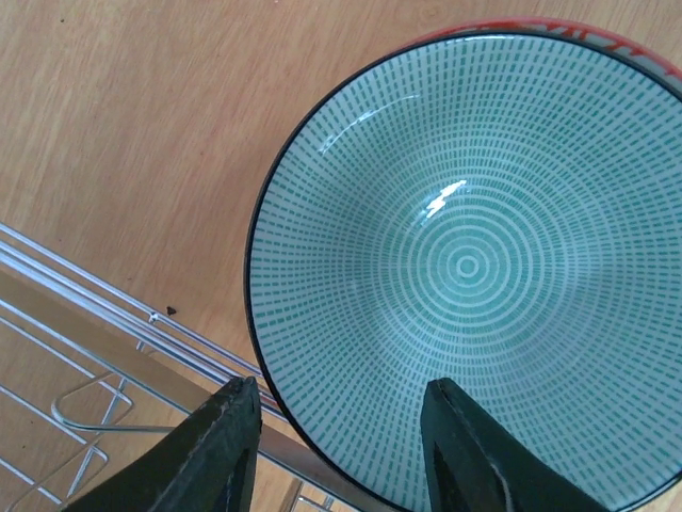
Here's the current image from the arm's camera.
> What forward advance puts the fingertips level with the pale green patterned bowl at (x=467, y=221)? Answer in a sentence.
To be level with the pale green patterned bowl at (x=467, y=221), the gripper must still advance 0.06 m.
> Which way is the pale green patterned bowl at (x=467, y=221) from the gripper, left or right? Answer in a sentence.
The pale green patterned bowl at (x=467, y=221) lies to the gripper's right.
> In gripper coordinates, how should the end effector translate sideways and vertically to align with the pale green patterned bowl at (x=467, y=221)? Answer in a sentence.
To center the pale green patterned bowl at (x=467, y=221) on the tool axis, the gripper moves 0.04 m to the right and 0.02 m up.
